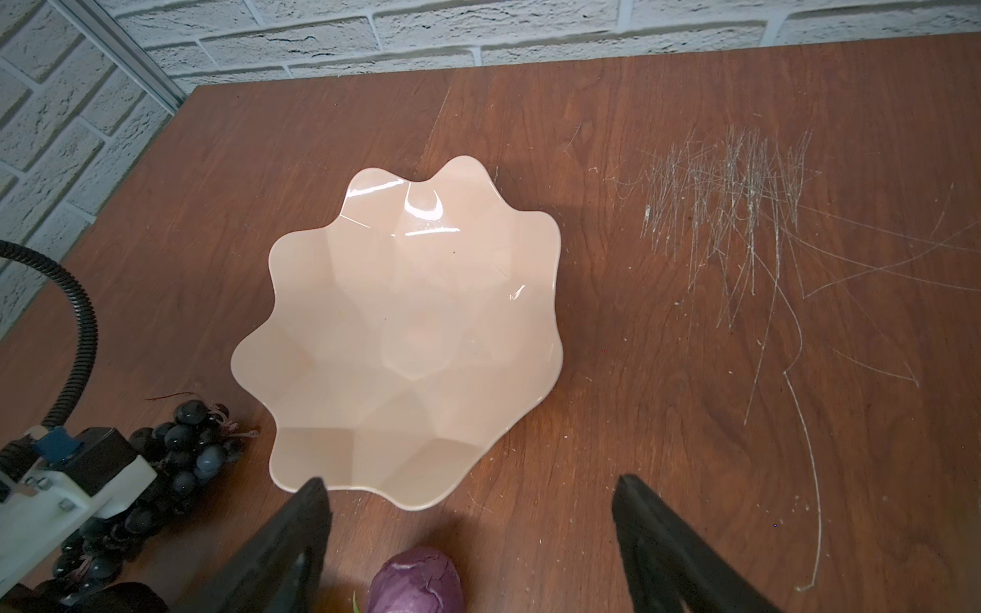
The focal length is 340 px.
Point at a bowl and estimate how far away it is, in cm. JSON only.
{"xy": [403, 354], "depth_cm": 29.5}
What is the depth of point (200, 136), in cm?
55.0
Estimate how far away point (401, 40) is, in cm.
45.7
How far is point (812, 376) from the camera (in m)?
0.226
